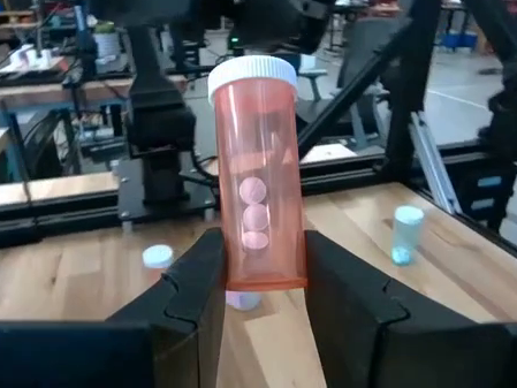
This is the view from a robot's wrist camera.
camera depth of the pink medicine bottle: 0.107 m.
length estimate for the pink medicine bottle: 0.065 m.
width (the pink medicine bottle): 0.023 m.
